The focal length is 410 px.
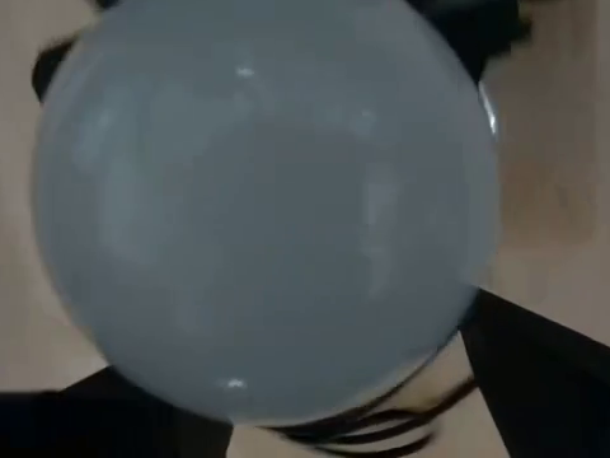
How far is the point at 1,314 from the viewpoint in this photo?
0.892 feet

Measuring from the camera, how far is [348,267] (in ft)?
0.206

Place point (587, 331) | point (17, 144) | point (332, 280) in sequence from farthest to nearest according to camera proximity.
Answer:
point (17, 144) → point (587, 331) → point (332, 280)

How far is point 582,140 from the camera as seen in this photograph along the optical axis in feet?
0.561

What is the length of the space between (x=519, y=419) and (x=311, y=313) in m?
0.052

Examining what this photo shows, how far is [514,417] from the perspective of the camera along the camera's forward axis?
83 mm

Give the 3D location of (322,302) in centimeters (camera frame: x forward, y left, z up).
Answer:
(6.3, -0.3, -1.1)

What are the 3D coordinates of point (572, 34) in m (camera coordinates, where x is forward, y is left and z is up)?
(0.162, -0.108, 0.078)

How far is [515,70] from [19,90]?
9.81 inches

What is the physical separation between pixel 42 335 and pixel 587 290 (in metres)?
0.317

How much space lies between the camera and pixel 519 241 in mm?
190

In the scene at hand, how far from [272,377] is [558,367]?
1.91 inches

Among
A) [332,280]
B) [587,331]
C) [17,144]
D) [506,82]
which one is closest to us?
[332,280]

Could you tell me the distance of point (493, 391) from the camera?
89 millimetres

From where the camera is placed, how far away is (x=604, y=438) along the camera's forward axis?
0.198ft

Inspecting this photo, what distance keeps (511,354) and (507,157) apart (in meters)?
0.123

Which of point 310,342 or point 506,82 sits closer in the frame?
point 310,342

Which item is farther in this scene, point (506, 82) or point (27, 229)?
point (27, 229)

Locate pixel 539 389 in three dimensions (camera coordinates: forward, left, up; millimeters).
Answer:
(74, -44, -30)

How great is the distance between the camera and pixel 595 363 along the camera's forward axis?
0.212ft

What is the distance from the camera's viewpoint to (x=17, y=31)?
0.714 ft

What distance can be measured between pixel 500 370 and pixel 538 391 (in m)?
0.012

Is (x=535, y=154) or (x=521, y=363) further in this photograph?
(x=535, y=154)
